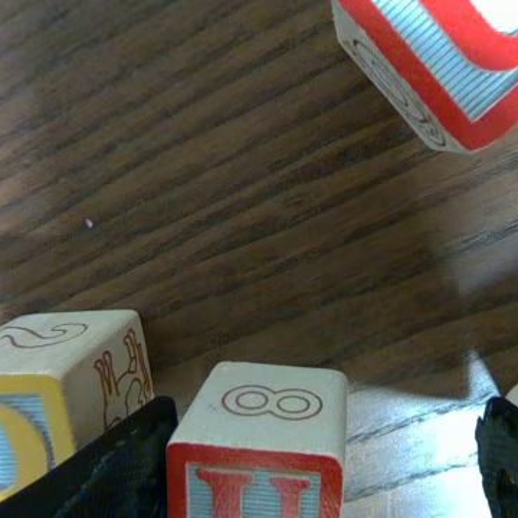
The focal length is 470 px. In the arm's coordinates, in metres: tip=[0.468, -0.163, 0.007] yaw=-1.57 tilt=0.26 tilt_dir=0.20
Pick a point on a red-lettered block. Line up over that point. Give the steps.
Red-lettered block: at (252, 438)
Spot straight below the gripper: (320, 425)
Offset right in the image ≈ -0.011 m
Offset up in the image ≈ 0.007 m (measured in the arm's xy plane; from this camera angle, the point appears below the landing spot)
Image right, in the arm's axes = (cos(yaw), sin(yaw)) = (cos(-1.57), sin(-1.57)) = (0.001, -1.000)
Image up, in the arm's axes = (-sin(yaw), cos(yaw)) = (1.000, 0.001)
Move = offset right · image right + offset up · image up = -0.011 · (0.001, -1.000) + 0.007 · (1.000, 0.001) = (0.007, 0.011) m
Target = tip + move = (0.468, -0.163) + (0.007, 0.011) = (0.475, -0.152) m
Length of the move = √(0.007² + 0.011²) = 0.013 m
Lined up already (within 0.02 m)? 0.013 < 0.02, so yes
